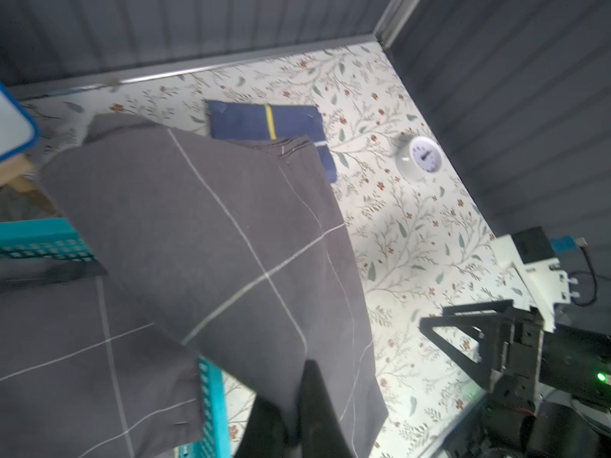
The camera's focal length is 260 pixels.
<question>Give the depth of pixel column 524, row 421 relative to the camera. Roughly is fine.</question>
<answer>40 centimeters</answer>
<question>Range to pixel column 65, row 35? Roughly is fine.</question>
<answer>35 centimeters</answer>
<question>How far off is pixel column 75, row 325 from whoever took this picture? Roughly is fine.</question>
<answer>23 centimeters</answer>
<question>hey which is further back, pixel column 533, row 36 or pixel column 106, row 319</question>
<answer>pixel column 533, row 36</answer>
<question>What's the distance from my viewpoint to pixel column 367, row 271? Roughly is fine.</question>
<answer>46 centimeters</answer>
